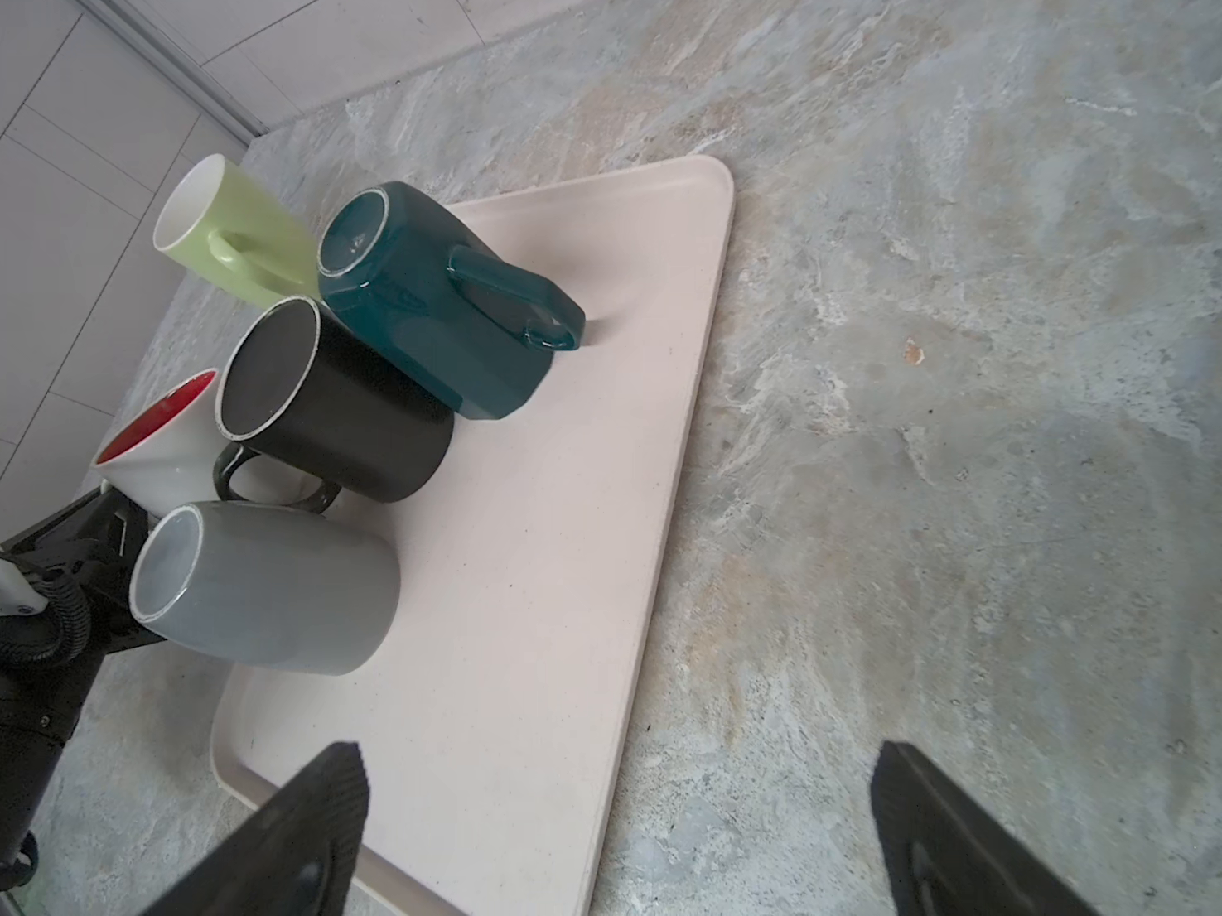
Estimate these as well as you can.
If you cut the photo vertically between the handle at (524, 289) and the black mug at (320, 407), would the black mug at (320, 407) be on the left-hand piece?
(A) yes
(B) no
A

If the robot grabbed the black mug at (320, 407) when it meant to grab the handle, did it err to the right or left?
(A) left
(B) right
A

